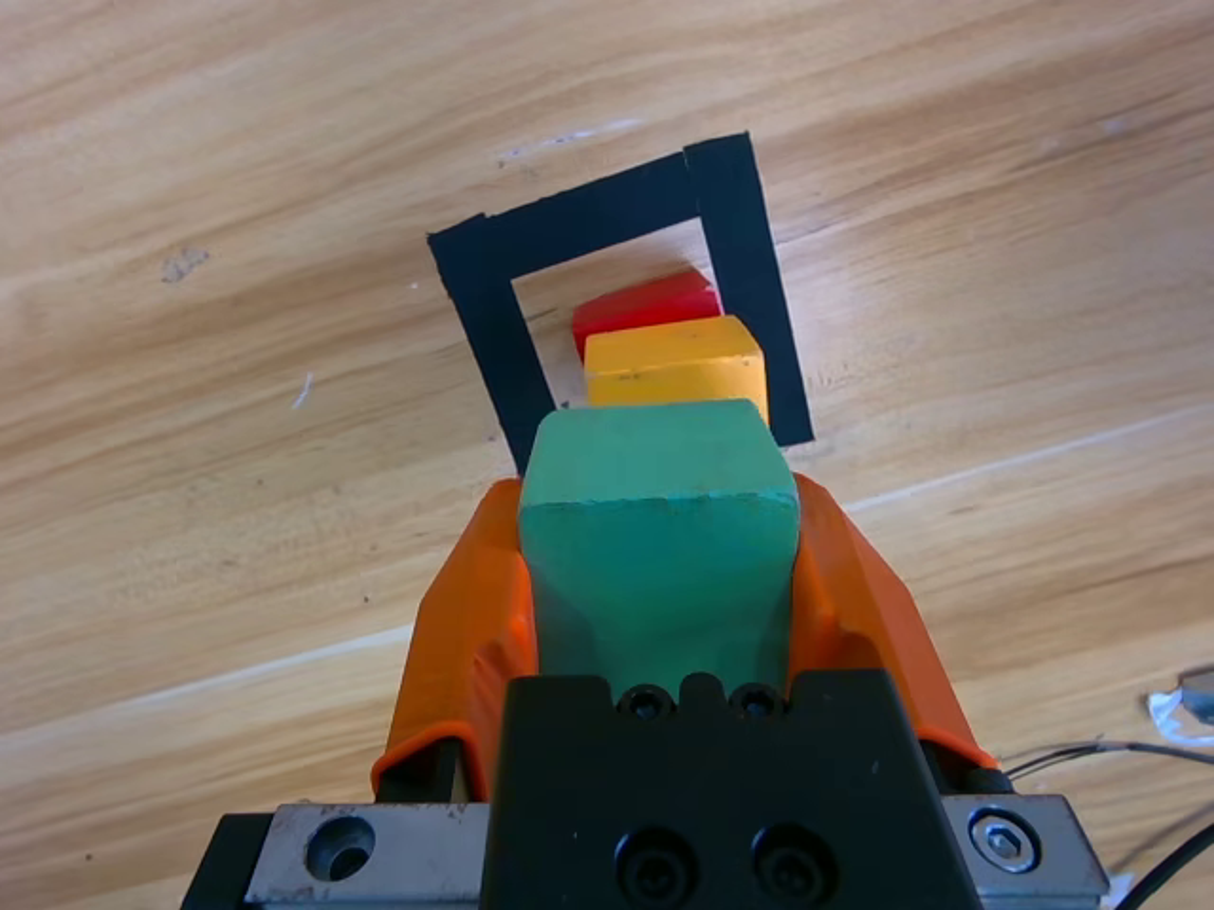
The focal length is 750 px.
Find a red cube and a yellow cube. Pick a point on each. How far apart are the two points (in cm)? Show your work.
Red cube: at (676, 298), depth ≈ 20.1 cm
Yellow cube: at (697, 359), depth ≈ 16.5 cm
Difference across the image ≈ 2.1 cm
Depth difference = 20.1 − 16.5 = 3.6 cm
Total distance = √(difference across the image² + depth difference²) = √(2.1² + 3.6²) = 4.2 cm
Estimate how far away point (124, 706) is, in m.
0.296
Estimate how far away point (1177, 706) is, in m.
0.298
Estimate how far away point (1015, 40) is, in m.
0.212
